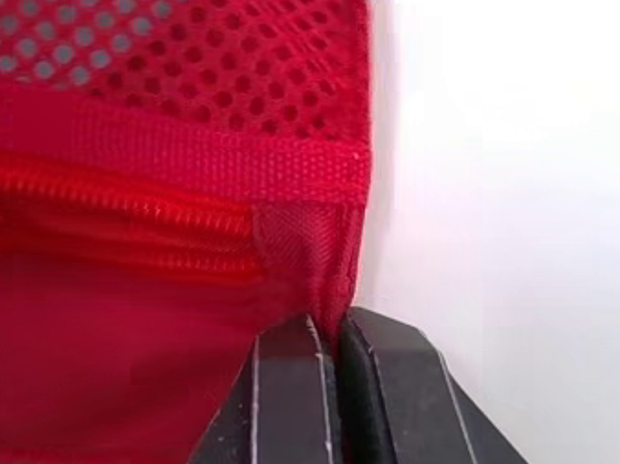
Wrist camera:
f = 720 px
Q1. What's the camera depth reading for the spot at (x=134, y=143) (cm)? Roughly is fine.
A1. ~10 cm

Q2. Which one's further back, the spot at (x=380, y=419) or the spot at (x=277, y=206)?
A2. The spot at (x=277, y=206)

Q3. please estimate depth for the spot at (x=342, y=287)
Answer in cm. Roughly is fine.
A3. ~10 cm

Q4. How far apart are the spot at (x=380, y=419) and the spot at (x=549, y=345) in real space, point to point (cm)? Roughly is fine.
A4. ~5 cm

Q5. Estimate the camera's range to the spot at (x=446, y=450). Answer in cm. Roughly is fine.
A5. ~6 cm

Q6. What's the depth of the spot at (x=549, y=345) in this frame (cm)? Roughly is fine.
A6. ~10 cm

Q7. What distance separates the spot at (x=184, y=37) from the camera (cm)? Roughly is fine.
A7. ~11 cm

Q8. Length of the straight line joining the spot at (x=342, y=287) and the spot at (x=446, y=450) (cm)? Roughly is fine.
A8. ~4 cm

